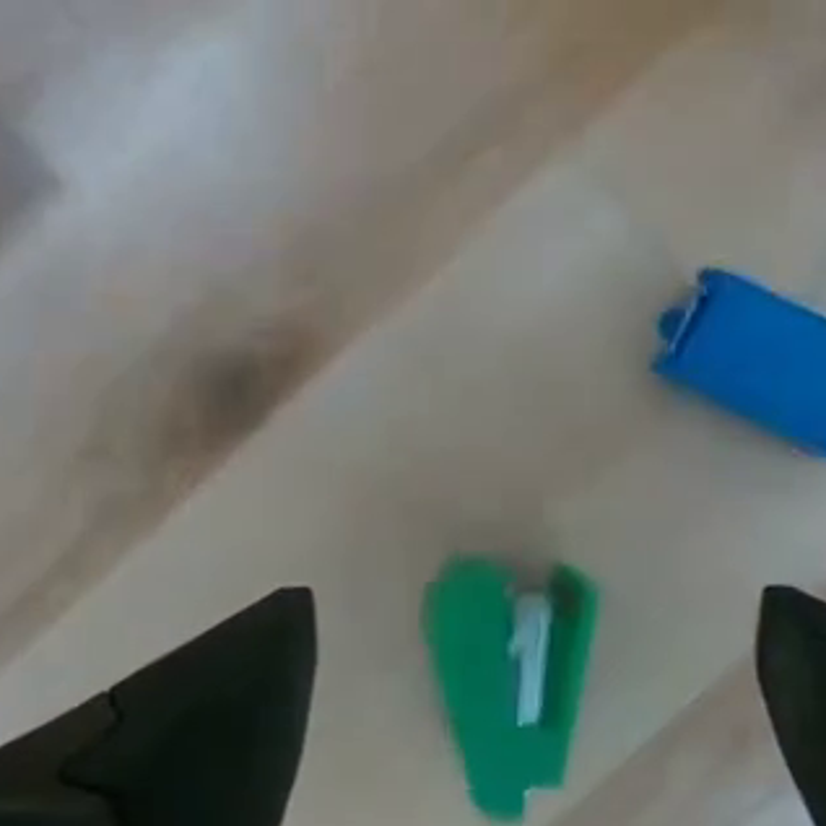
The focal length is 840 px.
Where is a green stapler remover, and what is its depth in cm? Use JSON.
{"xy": [510, 681], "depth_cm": 12.8}
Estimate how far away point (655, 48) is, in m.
0.13
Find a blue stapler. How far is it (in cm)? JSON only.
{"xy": [796, 370], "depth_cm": 12.1}
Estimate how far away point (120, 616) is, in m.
0.13
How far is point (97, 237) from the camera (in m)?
0.12
